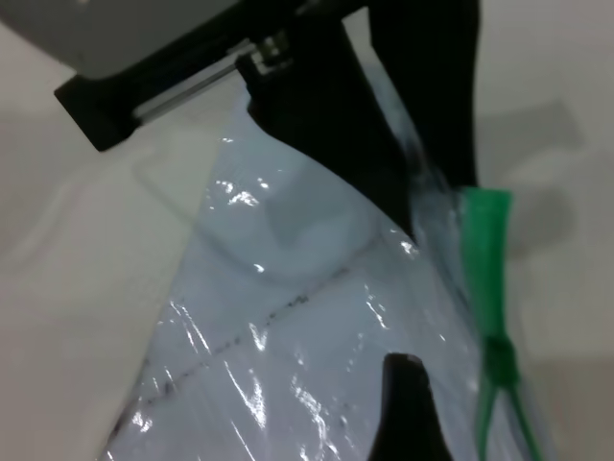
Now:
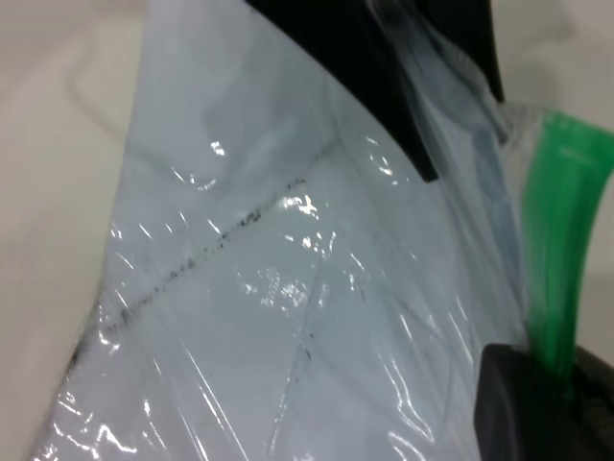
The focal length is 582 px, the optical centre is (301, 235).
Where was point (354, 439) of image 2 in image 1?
out of view
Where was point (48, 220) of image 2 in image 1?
[126, 302]
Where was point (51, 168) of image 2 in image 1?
[132, 256]
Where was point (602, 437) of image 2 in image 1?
on the gripper
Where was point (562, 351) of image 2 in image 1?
on the gripper
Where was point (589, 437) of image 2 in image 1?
on the gripper
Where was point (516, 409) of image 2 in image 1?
on the gripper
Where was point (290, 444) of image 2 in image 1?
out of view
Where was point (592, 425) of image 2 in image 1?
on the gripper
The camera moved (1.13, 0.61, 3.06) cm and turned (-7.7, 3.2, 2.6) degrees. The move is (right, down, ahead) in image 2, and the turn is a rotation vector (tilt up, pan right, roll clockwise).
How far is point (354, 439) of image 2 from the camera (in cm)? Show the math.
Same point in image 1: out of view, so can't triangulate
Depth: about 24.7 cm
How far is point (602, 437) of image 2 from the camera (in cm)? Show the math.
Same point in image 1: it moves with the camera, so can't triangulate
Depth: about 9.4 cm
